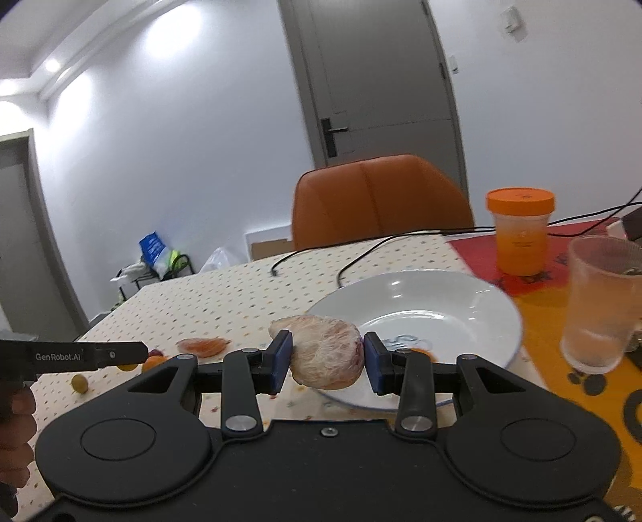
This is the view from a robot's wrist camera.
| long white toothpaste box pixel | Can't see any long white toothpaste box. |
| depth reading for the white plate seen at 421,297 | 0.330 meters. |
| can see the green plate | False. |
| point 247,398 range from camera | 0.067 meters. |
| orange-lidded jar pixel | 521,233 |
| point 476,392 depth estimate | 0.066 meters. |
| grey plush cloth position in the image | Grey plush cloth not visible. |
